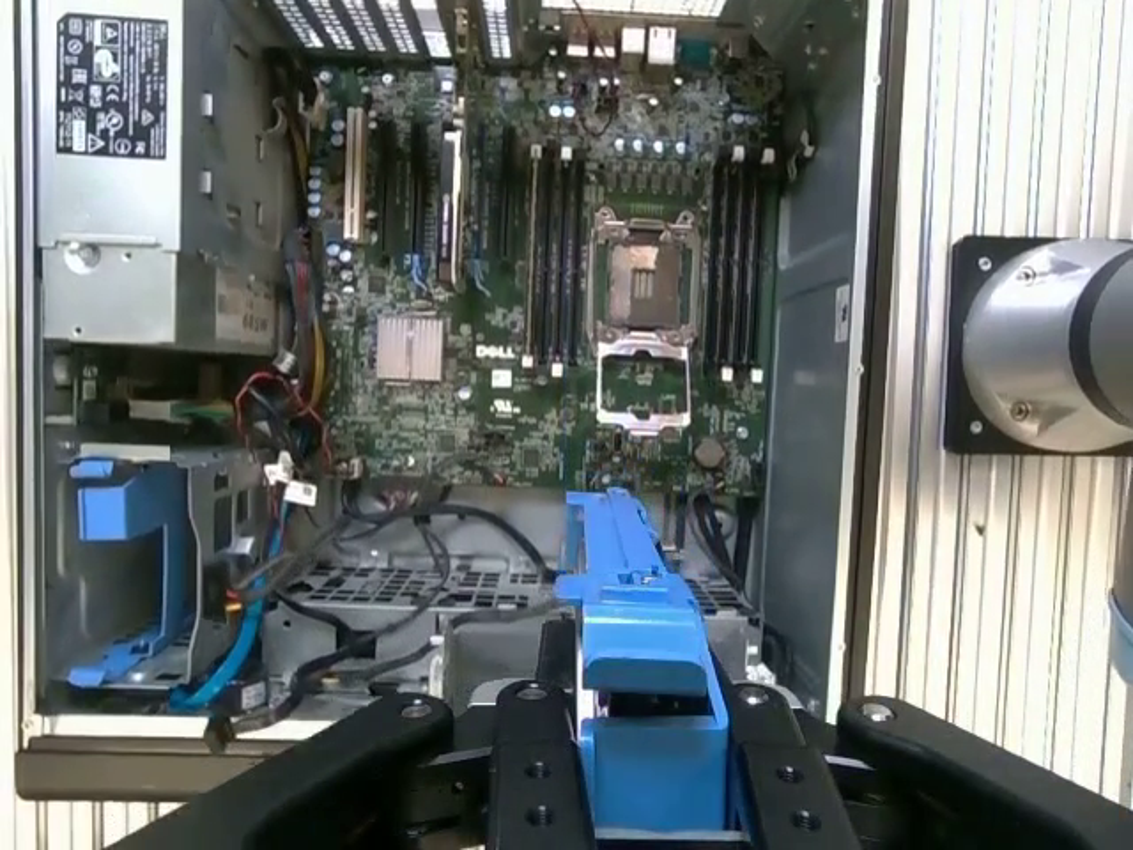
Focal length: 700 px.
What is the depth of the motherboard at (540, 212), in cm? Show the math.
Physical span ≈ 29.1 cm
Opposite edges: (531, 484), (546, 61)
Apparent span = √((546 - 531)² + (484 - 61)²) = 423 px
Distance = focal length × physical span / apparent span = 700 × 29.1 / 423 = 48.2 cm
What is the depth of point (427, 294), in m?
0.483
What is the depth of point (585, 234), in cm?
48.4
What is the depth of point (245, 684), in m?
0.370
